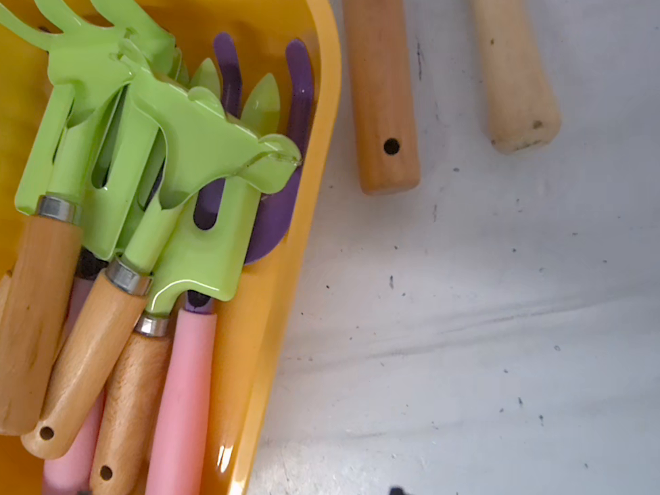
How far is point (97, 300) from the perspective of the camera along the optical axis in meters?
0.17

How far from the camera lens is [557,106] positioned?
0.18m

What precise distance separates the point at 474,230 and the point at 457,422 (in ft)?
0.24

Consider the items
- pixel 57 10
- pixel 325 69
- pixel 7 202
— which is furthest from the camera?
pixel 7 202

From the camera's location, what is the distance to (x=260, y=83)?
0.616 feet

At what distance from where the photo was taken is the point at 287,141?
0.17m

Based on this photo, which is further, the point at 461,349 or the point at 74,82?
the point at 461,349

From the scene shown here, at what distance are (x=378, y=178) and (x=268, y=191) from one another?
1.65 inches

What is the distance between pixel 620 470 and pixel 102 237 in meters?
0.22

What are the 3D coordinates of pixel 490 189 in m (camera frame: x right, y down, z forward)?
(0.062, -0.021, 0.198)

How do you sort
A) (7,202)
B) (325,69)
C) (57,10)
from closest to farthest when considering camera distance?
(325,69), (57,10), (7,202)

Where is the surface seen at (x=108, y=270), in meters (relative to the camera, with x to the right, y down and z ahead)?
(-0.088, 0.008, 0.168)

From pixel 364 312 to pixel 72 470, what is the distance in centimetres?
14.6

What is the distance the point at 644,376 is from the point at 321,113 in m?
0.16

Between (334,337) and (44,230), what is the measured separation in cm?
12.7

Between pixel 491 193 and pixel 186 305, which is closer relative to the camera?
pixel 186 305

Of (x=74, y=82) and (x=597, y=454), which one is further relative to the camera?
(x=597, y=454)

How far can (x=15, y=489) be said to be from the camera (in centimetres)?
18.6

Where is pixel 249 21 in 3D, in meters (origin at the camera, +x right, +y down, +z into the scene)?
(-0.032, -0.081, 0.176)

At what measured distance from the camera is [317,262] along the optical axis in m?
0.20

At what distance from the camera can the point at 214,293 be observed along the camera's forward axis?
172 millimetres

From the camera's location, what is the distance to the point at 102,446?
7.02 inches

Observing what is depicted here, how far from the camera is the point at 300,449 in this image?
0.676 feet
